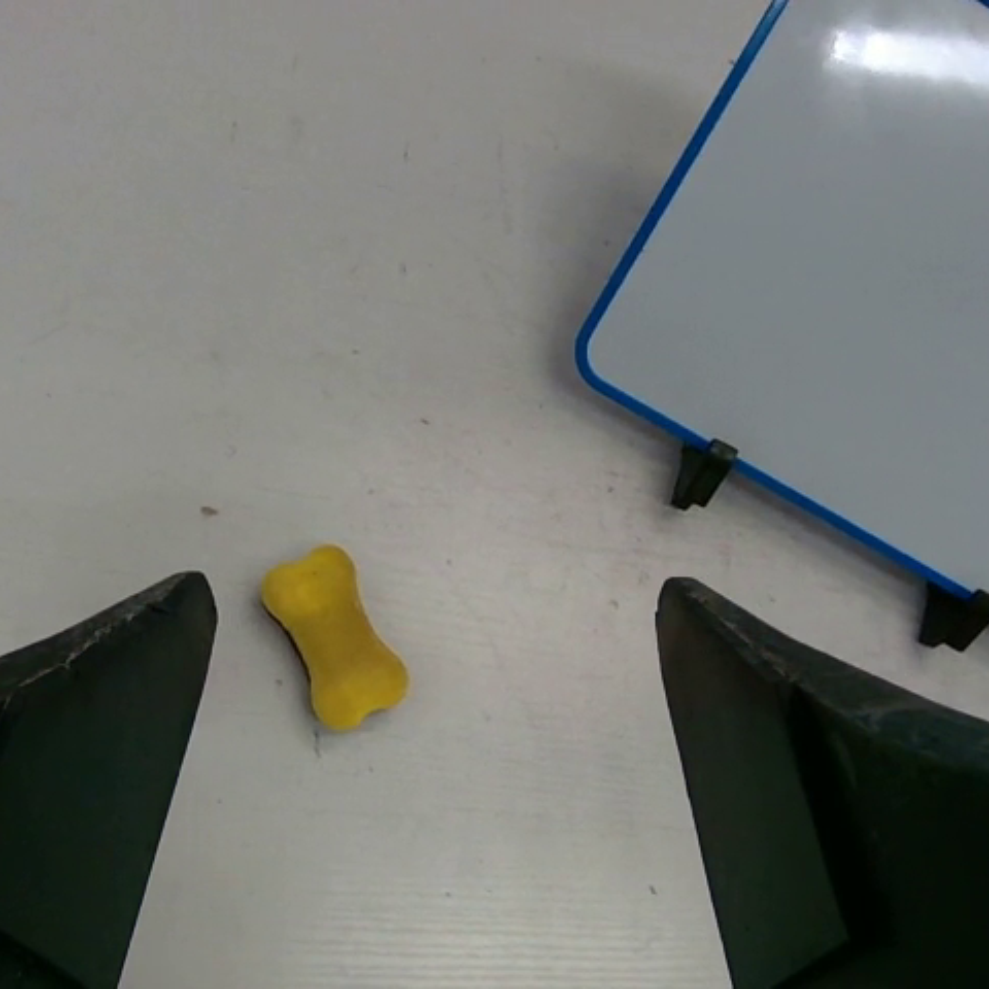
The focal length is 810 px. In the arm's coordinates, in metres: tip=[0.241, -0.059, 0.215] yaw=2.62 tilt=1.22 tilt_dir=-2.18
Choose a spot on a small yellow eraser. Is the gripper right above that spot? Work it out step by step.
Small yellow eraser: at (308, 596)
Going straight down, the gripper lands at: (343, 689)
Gap right in the image ≈ -0.016 m
Gap up in the image ≈ 0.037 m
Image right, in the arm's axes = (cos(yaw), sin(yaw)) = (cos(2.62), sin(2.62)) = (-0.867, 0.498)
Image up, in the arm's axes = (-sin(yaw), cos(yaw)) = (-0.498, -0.867)
Move = gap right × image right + gap up × image up = -0.016 × (-0.867, 0.498) + 0.037 × (-0.498, -0.867) = (-0.005, -0.040) m
Goal = tip + move = (0.241, -0.059) + (-0.005, -0.040) = (0.236, -0.099) m
Length of the move = √((-0.005)² + (-0.040)²) = 0.040 m
Lined up (within 0.02 m)? 0.040 ≥ 0.02, so no
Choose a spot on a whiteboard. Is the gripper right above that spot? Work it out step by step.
Whiteboard: at (872, 287)
Going straight down, the gripper lands at: (343, 689)
Gap right in the image ≈ 0.214 m
Gap up in the image ≈ 0.169 m
Image right, in the arm's axes = (cos(yaw), sin(yaw)) = (cos(2.62), sin(2.62)) = (-0.867, 0.498)
Image up, in the arm's axes = (-sin(yaw), cos(yaw)) = (-0.498, -0.867)
Move = gap right × image right + gap up × image up = 0.214 × (-0.867, 0.498) + 0.169 × (-0.498, -0.867) = (-0.270, -0.040) m
Goal = tip + move = (0.241, -0.059) + (-0.270, -0.040) = (-0.029, -0.099) m
Length of the move = √((-0.270)² + (-0.040)²) = 0.273 m
Lined up (within 0.02 m)? 0.273 ≥ 0.02, so no
